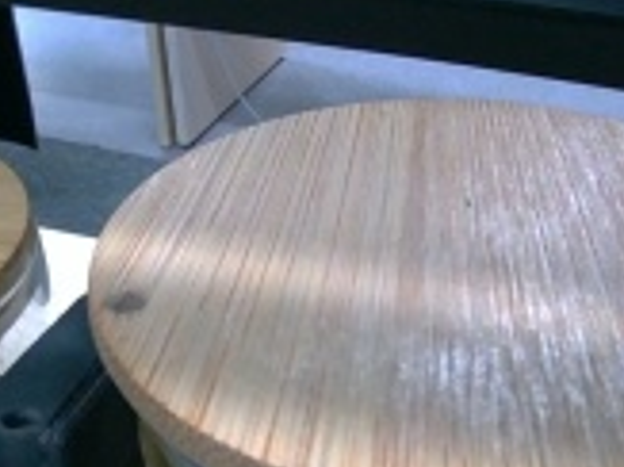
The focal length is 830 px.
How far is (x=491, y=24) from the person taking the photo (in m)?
0.185

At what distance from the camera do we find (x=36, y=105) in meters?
1.962

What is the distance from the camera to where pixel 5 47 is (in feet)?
4.469

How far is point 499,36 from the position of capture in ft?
0.610

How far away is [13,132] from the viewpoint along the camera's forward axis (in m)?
1.454

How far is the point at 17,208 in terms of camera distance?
0.462 feet

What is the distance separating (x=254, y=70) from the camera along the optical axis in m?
2.038

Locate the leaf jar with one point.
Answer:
[484,442]
